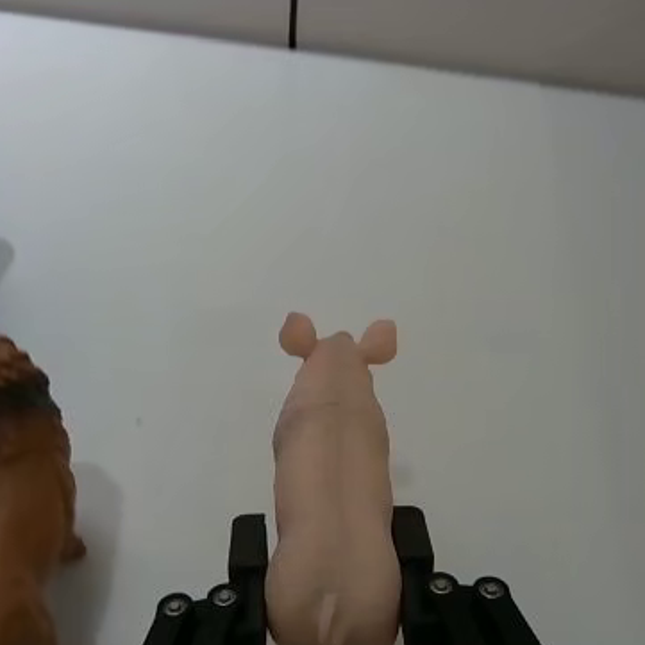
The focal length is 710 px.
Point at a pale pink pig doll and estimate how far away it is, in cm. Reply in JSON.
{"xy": [329, 449], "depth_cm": 16.4}
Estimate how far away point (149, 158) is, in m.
0.35
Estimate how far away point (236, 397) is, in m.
0.25
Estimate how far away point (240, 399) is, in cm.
25.0
